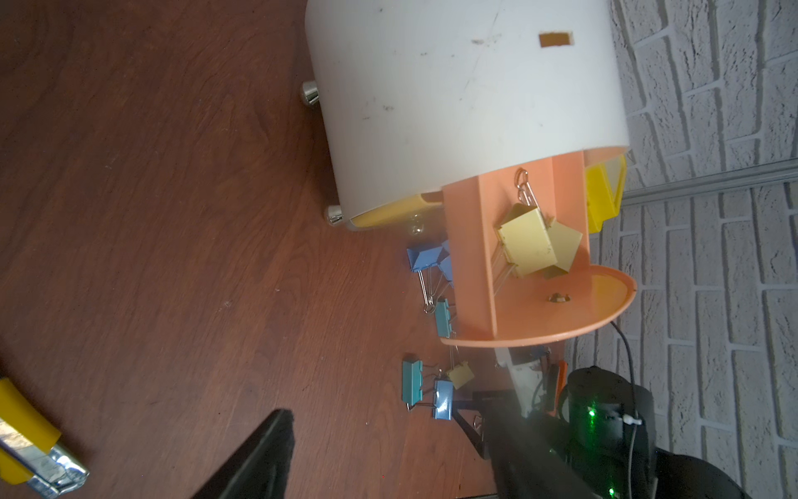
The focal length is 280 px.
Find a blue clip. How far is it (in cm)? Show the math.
Position in the image: (442, 307)
Endpoints: (440, 299), (445, 337)
Size in the image = √((445 - 440)² + (337 - 299)²) = 38 px
Real size ≈ 5.6 cm
Depth = focal length × real size / size in the image = 280 × 5.6 / 38 = 41.3 cm
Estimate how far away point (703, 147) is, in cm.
60.6
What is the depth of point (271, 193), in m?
0.283
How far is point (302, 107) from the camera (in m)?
0.309
